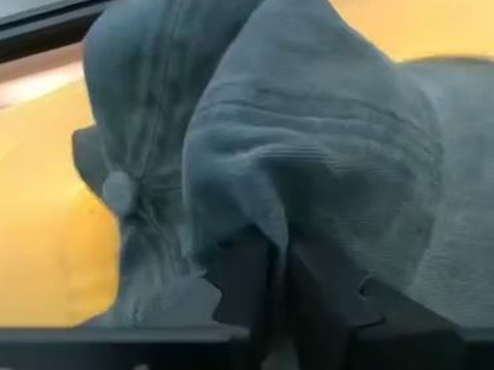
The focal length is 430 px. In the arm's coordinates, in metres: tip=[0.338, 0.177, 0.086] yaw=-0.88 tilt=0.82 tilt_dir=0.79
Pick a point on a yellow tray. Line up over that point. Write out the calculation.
Yellow tray: at (23, 194)
Where the gripper would land: (276, 246)
Gap right in the picture: about -0.134 m
Gap up in the picture: about 0.058 m
Picture right, in the arm's axes = (cos(yaw), sin(yaw)) = (cos(-0.88), sin(-0.88)) = (0.637, -0.771)
Picture up, in the arm's axes = (-sin(yaw), cos(yaw)) = (0.771, 0.637)
Move = gap right * picture right + gap up * picture up = -0.134 * (0.637, -0.771) + 0.058 * (0.771, 0.637) = (-0.041, 0.140) m
Target = tip + move = (0.338, 0.177) + (-0.041, 0.140) = (0.297, 0.317) m
Length of the move = sqrt((-0.041)^2 + 0.140^2) = 0.146 m
Lined up before the move (within 0.02 m)? 0.146 >= 0.02, so no
